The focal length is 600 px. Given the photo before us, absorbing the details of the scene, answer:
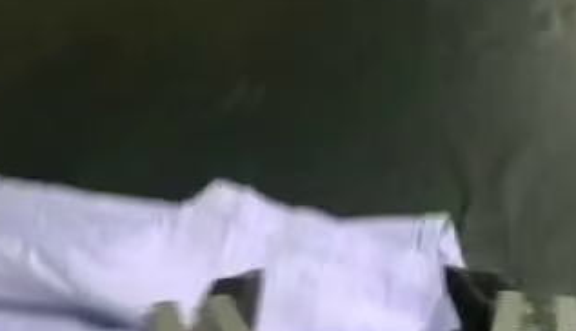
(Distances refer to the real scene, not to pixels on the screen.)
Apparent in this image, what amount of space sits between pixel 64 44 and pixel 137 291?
0.333 metres

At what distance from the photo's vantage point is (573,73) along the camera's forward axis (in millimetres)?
423

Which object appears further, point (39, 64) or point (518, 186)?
point (39, 64)

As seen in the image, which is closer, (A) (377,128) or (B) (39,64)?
(A) (377,128)

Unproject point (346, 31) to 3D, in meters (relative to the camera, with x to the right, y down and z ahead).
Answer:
(0.050, -0.115, 0.510)

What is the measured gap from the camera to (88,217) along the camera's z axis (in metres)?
0.361

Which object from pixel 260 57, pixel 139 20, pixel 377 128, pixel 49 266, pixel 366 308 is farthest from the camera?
pixel 139 20

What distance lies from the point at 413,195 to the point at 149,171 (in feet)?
0.578

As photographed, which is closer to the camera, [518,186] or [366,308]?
[366,308]

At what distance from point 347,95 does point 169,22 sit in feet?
0.696

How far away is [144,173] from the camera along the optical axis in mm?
408

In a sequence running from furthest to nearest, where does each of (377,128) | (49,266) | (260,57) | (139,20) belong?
(139,20)
(260,57)
(377,128)
(49,266)

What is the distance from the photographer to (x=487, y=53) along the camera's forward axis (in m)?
0.458

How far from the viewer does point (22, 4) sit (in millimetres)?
635

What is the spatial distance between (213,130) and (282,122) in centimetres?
5.0

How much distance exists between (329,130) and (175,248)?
142 millimetres

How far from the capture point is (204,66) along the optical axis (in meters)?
0.499

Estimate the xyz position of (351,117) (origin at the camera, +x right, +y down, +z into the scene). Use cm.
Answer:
(4.5, -3.4, 42.1)

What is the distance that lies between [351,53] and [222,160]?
0.498 feet

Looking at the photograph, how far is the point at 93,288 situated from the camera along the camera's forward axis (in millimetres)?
310

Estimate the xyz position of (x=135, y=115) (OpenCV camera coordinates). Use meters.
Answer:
(-0.115, -0.038, 0.458)

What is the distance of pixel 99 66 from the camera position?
0.522 metres

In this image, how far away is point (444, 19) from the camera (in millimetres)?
504
